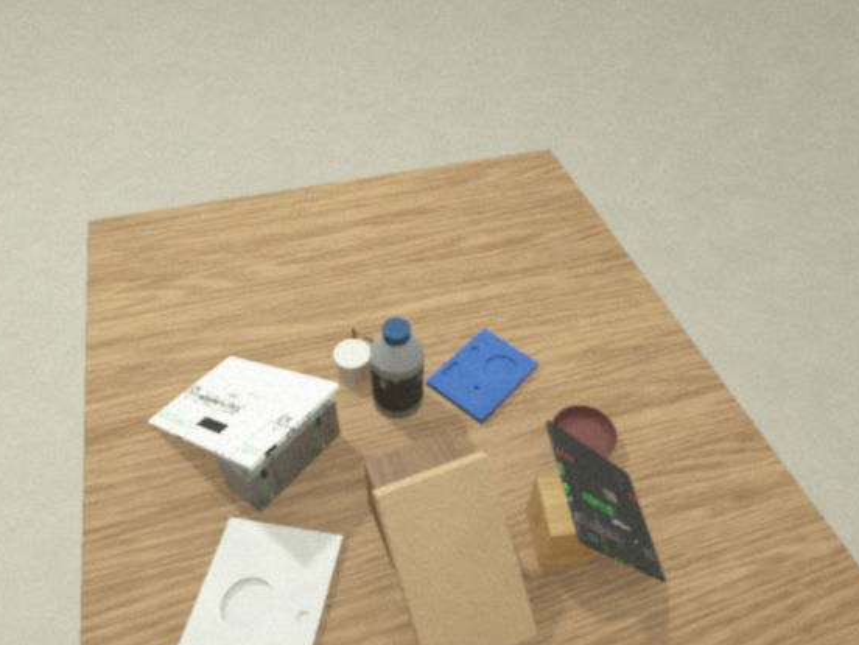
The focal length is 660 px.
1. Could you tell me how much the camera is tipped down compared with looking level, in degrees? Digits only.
48
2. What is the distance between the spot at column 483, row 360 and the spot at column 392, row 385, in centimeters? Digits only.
14
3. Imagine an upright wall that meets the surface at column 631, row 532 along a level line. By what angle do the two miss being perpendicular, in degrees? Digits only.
48
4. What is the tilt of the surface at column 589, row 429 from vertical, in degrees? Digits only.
89
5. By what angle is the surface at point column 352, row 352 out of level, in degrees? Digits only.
0
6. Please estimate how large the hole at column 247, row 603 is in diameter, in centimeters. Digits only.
5
